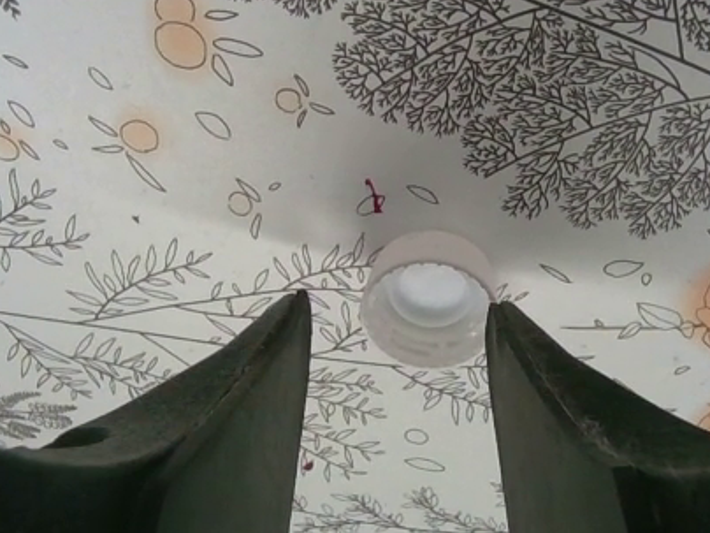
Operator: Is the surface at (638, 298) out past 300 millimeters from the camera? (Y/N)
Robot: N.
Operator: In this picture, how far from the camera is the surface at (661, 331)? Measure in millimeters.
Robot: 163
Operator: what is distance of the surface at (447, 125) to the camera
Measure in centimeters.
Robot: 14.4
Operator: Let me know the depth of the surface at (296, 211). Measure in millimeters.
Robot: 161
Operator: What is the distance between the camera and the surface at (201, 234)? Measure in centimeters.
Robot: 16.8
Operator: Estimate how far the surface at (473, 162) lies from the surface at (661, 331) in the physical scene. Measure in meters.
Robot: 0.064
